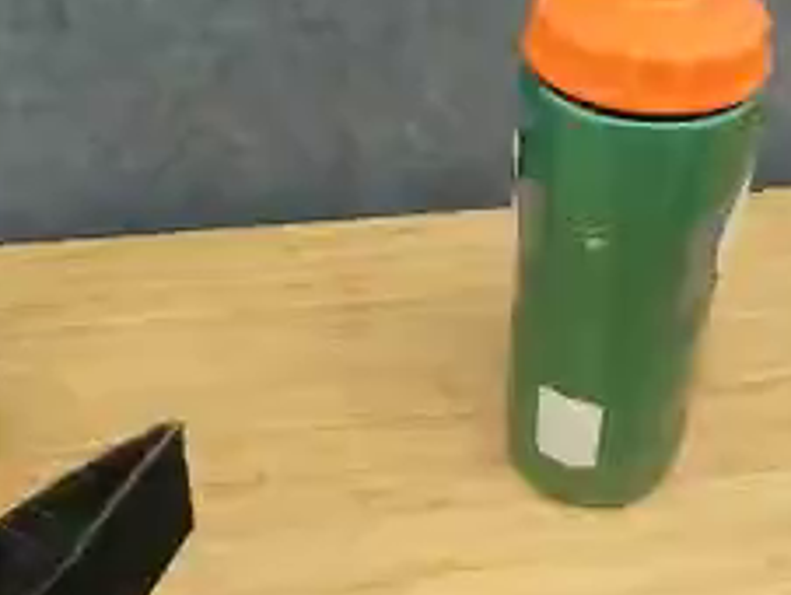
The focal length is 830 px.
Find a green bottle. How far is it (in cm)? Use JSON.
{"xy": [642, 43], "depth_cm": 22.3}
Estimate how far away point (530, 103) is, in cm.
24.5
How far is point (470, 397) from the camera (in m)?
0.387
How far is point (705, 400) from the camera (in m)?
0.390
